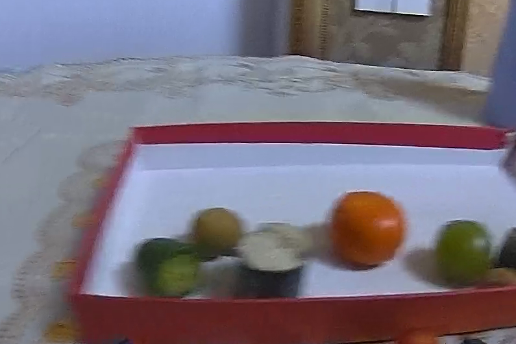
Q: If the orange located at x=367, y=228 and the green tomato located at x=460, y=249 traded places, would the orange located at x=367, y=228 end up to the right or left of the green tomato located at x=460, y=249?
Options: left | right
A: right
Q: Which side edge of the image is the orange located at x=367, y=228 not close to, left or right?
Options: left | right
A: left
